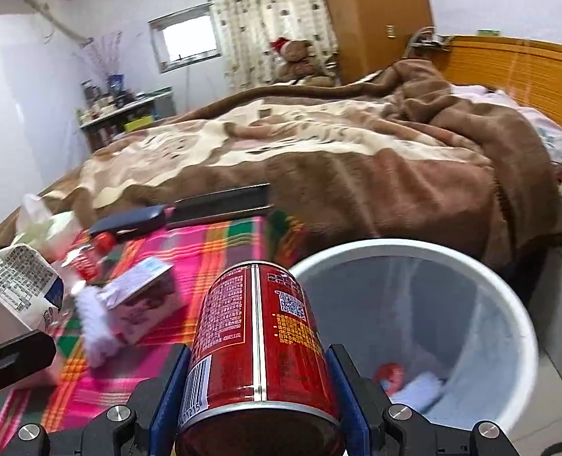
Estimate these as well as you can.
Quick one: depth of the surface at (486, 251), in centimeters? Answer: Roughly 60.0 cm.
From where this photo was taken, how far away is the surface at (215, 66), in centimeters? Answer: Roughly 241.7 cm.
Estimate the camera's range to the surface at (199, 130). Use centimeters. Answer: Roughly 131.0 cm.
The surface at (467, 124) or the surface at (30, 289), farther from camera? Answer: The surface at (467, 124).
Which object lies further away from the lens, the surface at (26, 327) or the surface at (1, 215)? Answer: The surface at (1, 215).
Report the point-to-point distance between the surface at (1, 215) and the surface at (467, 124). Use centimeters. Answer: Roughly 212.3 cm.
